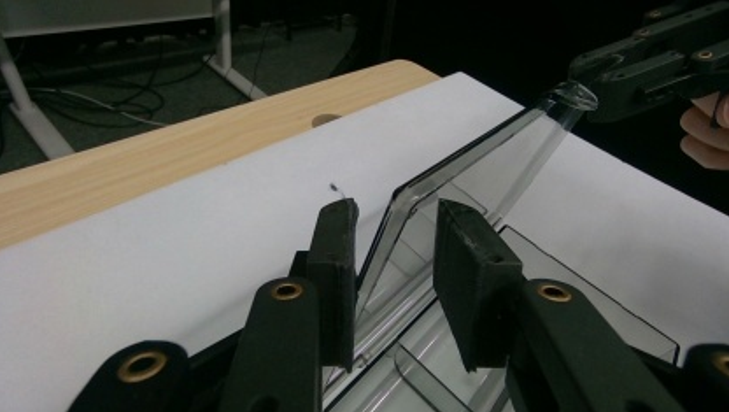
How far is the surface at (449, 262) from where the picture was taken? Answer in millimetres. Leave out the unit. 89
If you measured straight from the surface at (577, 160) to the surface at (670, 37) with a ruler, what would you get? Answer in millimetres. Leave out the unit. 273
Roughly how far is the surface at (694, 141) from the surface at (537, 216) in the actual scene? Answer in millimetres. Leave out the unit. 136
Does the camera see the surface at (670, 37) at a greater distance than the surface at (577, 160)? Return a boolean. False
